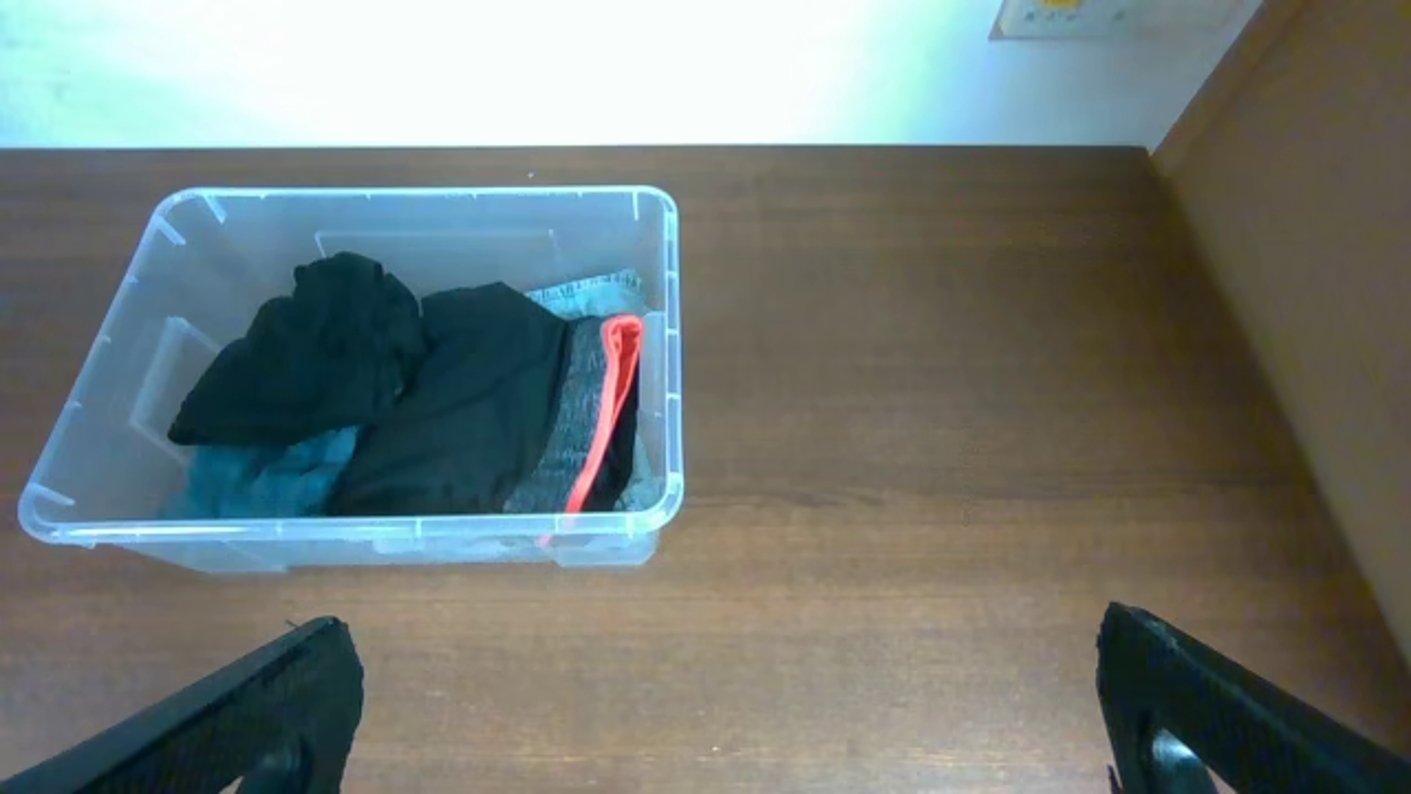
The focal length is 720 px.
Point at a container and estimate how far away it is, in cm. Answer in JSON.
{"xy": [536, 239], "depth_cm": 58.3}
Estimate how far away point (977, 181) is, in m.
0.773
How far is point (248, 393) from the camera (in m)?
0.476
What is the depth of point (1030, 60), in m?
0.716
